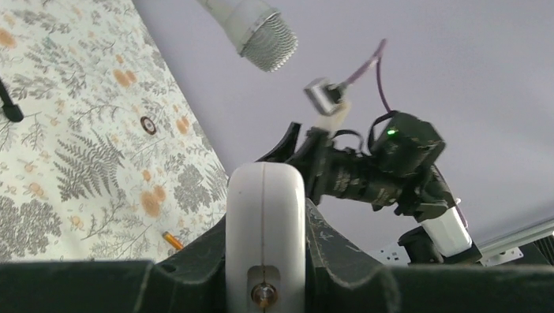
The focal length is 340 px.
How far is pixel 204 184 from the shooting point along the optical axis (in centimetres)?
77.5

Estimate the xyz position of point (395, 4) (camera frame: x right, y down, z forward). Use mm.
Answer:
(280, -359, 798)

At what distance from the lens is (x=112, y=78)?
63.1cm

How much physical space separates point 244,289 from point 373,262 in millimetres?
30

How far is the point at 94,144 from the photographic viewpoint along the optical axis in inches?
19.91

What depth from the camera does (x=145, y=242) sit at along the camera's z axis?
508 millimetres

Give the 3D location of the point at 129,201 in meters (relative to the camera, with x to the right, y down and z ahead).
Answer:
(-0.226, 0.069, 0.518)

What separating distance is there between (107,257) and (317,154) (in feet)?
0.984

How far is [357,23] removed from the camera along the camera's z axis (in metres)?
0.821

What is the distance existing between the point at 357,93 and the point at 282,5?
0.286 meters

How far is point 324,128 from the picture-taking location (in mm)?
392

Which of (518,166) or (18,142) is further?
(518,166)

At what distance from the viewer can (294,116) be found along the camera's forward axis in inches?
35.19

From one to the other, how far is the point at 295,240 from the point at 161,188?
1.905 feet

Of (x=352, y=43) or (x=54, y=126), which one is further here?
(x=352, y=43)

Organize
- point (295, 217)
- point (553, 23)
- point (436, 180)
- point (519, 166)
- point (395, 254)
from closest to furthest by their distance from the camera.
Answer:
point (295, 217) < point (436, 180) < point (395, 254) < point (553, 23) < point (519, 166)

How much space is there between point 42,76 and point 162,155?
24.4cm

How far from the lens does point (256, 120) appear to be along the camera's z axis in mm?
913

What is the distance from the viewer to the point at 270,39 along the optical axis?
0.271 m

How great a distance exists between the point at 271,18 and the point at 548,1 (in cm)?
80.7

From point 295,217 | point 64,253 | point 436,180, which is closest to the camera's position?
point 295,217

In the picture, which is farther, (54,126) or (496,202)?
(496,202)

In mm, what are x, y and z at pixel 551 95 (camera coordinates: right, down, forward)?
(646, -145, 785)
